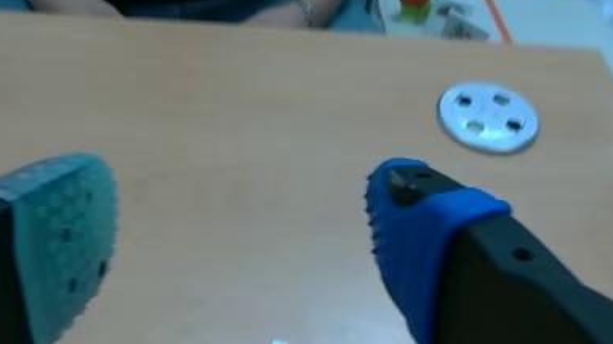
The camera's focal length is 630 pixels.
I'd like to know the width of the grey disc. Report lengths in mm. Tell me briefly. It measures about 74 mm.
